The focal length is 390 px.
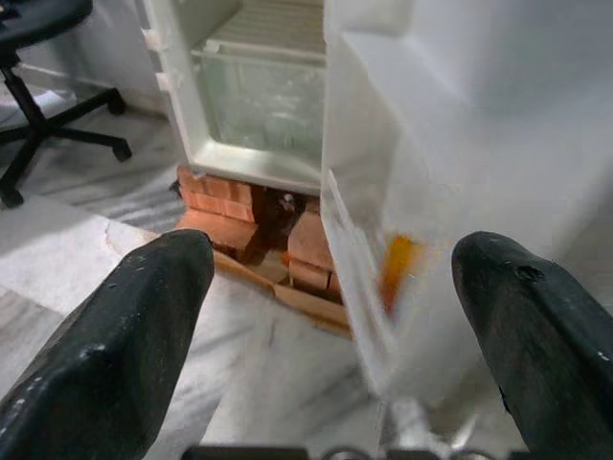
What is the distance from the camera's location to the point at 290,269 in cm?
87.1

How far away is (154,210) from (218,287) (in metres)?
0.345

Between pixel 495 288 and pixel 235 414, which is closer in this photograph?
pixel 495 288

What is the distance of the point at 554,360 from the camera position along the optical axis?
0.064 m

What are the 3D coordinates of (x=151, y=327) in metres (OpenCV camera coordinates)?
(-0.027, 0.017, 0.067)

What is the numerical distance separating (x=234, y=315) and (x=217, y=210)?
27.8cm

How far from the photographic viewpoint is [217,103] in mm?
856

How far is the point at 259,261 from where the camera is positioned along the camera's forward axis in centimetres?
99.4

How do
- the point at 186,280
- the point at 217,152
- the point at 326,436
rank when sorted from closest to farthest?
the point at 186,280 → the point at 326,436 → the point at 217,152

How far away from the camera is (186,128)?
0.840 meters

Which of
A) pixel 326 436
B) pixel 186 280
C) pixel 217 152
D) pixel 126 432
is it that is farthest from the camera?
pixel 217 152

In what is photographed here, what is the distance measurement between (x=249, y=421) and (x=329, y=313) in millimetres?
271

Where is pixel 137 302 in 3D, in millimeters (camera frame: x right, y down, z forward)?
(-29, 12, 65)

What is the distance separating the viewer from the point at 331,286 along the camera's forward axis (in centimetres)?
85.7

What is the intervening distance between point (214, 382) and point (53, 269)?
1.741ft

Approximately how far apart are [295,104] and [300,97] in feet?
0.074

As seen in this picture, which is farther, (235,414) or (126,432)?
(235,414)

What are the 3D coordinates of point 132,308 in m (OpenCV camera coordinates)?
(-0.029, 0.013, 0.063)

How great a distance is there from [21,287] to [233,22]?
80.8 centimetres

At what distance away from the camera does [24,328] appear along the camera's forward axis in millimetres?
886

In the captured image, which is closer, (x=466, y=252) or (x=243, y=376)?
(x=466, y=252)

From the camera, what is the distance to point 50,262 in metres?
1.003

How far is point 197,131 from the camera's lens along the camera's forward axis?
885 mm
